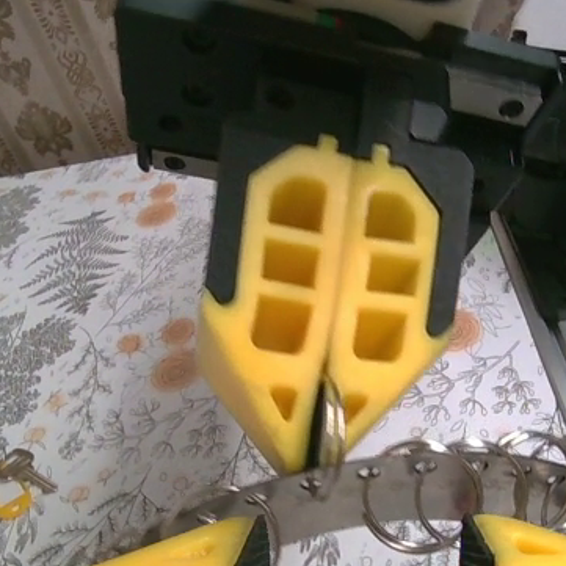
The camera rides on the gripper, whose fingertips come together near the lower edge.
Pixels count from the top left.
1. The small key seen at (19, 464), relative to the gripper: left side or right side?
left
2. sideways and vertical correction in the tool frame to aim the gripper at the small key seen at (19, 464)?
left: 22.7 centimeters, down: 19.3 centimeters
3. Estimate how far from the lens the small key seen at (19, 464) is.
40.6 centimeters
